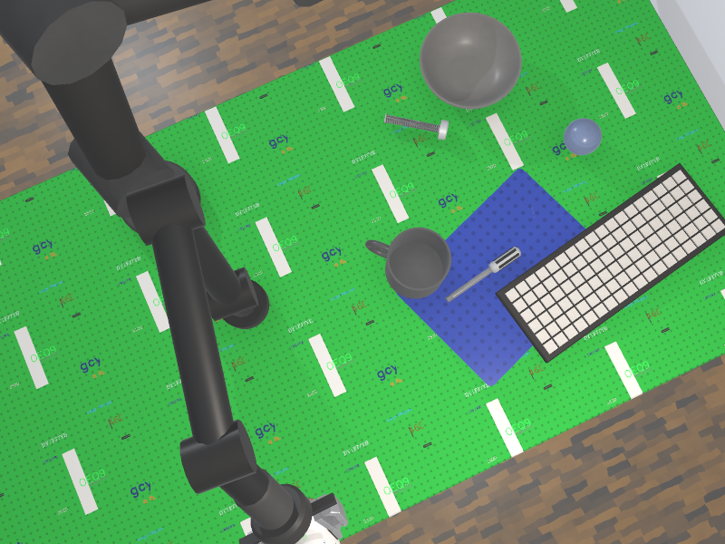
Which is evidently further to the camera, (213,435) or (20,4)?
(213,435)

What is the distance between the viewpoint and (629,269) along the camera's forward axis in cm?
111.3

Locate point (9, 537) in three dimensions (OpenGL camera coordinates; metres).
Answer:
(-0.516, -0.388, -1.071)

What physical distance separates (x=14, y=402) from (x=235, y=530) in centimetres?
38.6

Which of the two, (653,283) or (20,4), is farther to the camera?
(653,283)

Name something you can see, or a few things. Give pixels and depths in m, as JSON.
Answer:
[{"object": "screwdriver", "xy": [491, 268], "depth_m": 1.117}, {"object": "mug", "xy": [414, 261], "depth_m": 1.130}, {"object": "bolt", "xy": [420, 125], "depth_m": 1.148}, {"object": "bowl", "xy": [470, 60], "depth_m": 1.183}]

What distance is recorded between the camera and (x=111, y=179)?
915 millimetres

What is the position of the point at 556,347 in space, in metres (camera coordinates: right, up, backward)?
(0.291, -0.113, -1.095)

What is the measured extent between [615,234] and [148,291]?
28.50 inches

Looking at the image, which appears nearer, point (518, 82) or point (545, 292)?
point (545, 292)

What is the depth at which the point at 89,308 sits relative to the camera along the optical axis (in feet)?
3.688

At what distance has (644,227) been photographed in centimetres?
112.4

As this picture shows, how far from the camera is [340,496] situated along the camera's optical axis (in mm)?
1078

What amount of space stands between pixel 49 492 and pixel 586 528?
1153mm

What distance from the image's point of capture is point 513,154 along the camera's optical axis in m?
1.161

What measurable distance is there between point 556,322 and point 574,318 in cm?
2.6

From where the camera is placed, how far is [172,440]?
109.2 cm

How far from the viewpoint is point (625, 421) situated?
5.547 ft
